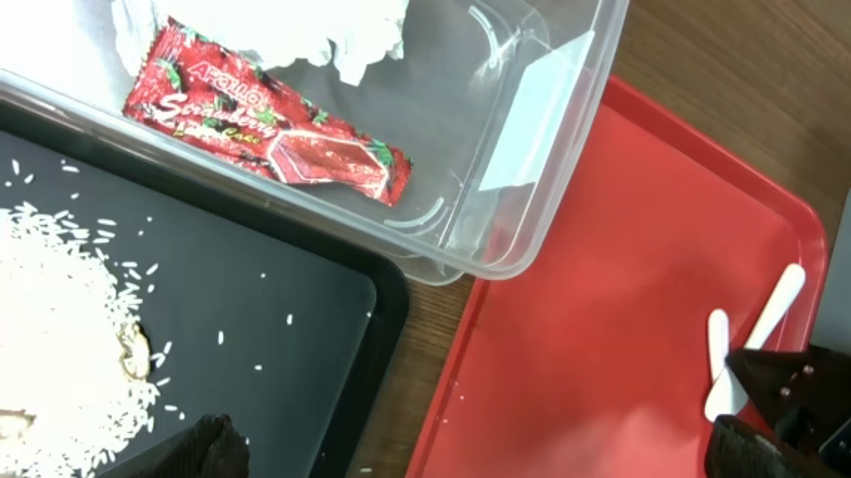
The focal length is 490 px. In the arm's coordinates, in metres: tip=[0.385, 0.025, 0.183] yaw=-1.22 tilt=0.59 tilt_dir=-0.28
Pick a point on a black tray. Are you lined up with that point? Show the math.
Black tray: pixel (219, 240)
Where the gripper would land: (351, 332)
Offset right in the picture ≈ -0.067 m
Offset up in the picture ≈ 0.050 m
Picture right, in the arm's axes = (cos(yaw), sin(yaw)) = (cos(-1.22), sin(-1.22)) = (0.344, -0.939)
Picture up, in the arm's axes = (-sin(yaw), cos(yaw)) = (0.939, 0.344)
Move = offset right × picture right + offset up × picture up = -0.067 × (0.344, -0.939) + 0.050 × (0.939, 0.344) = (0.024, 0.080) m
New position = tip + move = (0.385, 0.025) + (0.024, 0.080) = (0.409, 0.105) m
Distance to move = √(0.024² + 0.080²) = 0.084 m
Lined up (within 0.02 m)? 0.084 ≥ 0.02, so no
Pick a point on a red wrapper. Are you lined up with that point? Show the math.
Red wrapper: pixel (203, 97)
Where the gripper would land: (351, 332)
Offset right in the picture ≈ -0.075 m
Offset up in the picture ≈ 0.119 m
Picture right, in the arm's axes = (cos(yaw), sin(yaw)) = (cos(-1.22), sin(-1.22)) = (0.344, -0.939)
Picture up, in the arm's axes = (-sin(yaw), cos(yaw)) = (0.939, 0.344)
Move = offset right × picture right + offset up × picture up = -0.075 × (0.344, -0.939) + 0.119 × (0.939, 0.344) = (0.086, 0.111) m
New position = tip + move = (0.385, 0.025) + (0.086, 0.111) = (0.471, 0.136) m
Distance to move = √(0.086² + 0.111²) = 0.140 m
Lined up (within 0.02 m)? 0.140 ≥ 0.02, so no
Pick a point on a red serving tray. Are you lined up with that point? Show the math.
Red serving tray: pixel (563, 444)
Where the gripper would land: (351, 332)
Offset right in the picture ≈ 0.142 m
Offset up in the picture ≈ -0.082 m
Picture right, in the arm's axes = (cos(yaw), sin(yaw)) = (cos(-1.22), sin(-1.22)) = (0.344, -0.939)
Picture up, in the arm's axes = (-sin(yaw), cos(yaw)) = (0.939, 0.344)
Move = offset right × picture right + offset up × picture up = 0.142 × (0.344, -0.939) + (-0.082) × (0.939, 0.344) = (-0.028, -0.162) m
New position = tip + move = (0.385, 0.025) + (-0.028, -0.162) = (0.357, -0.137) m
Distance to move = √((-0.028)² + (-0.162)²) = 0.164 m
Lined up (within 0.02 m)? 0.164 ≥ 0.02, so no
